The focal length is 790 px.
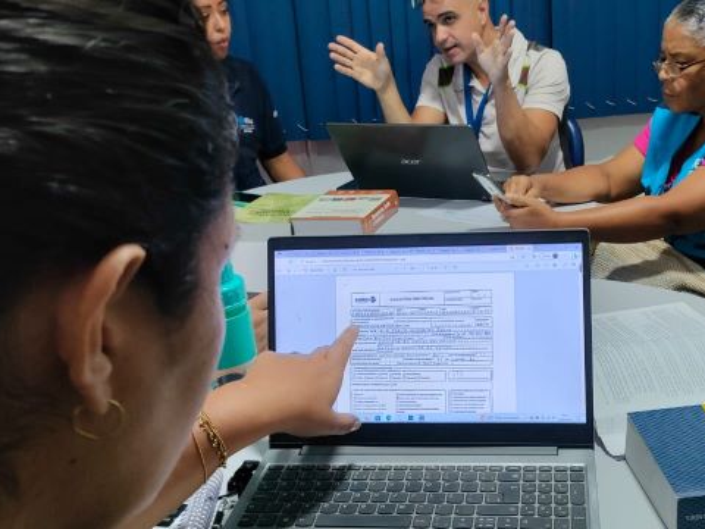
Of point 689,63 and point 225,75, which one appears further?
point 689,63

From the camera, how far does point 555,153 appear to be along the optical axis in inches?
99.4

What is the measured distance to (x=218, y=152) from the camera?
17.4 inches

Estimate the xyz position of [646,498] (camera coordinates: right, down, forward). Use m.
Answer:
(0.31, 0.25, 0.82)

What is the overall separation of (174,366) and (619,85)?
2980 mm

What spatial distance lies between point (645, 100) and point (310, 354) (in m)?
2.67

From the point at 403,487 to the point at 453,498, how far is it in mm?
60

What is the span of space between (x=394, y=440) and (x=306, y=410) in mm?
140

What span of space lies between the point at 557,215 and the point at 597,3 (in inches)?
63.9

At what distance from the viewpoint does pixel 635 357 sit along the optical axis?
1101 mm

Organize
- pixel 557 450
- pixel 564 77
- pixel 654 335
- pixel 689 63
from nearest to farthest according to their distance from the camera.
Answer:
pixel 557 450
pixel 654 335
pixel 689 63
pixel 564 77

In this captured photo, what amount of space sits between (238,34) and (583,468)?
246 cm

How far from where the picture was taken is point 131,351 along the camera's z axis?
17.0 inches

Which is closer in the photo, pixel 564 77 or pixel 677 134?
pixel 677 134

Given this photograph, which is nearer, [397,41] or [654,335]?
[654,335]

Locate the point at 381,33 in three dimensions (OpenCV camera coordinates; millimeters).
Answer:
(109, -866, 2985)

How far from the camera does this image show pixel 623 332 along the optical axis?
1.18 meters

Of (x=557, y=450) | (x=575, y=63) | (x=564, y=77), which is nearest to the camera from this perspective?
(x=557, y=450)

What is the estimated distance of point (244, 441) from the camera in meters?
0.86

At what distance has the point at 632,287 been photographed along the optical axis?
1389 millimetres

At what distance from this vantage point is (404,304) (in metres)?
0.94

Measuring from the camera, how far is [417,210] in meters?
1.90

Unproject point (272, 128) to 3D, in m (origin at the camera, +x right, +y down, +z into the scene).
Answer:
(-0.28, -0.48, 2.83)
